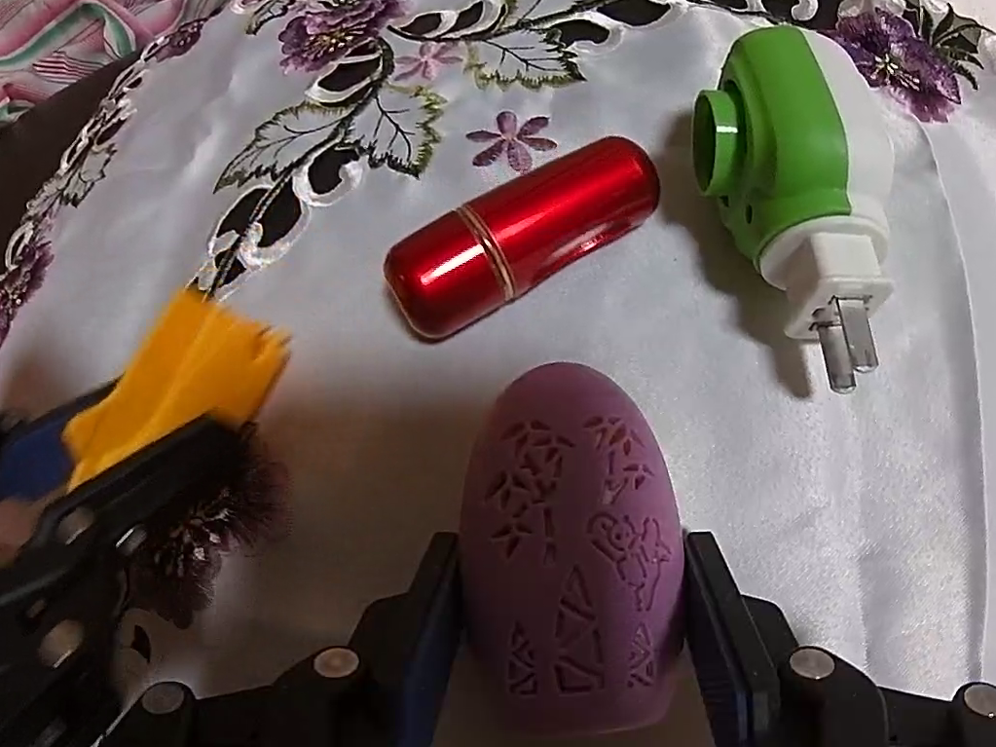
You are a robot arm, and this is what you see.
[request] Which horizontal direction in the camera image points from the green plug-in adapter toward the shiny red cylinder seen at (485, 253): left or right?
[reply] left
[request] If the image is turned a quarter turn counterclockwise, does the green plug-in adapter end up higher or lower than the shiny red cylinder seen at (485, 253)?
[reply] higher
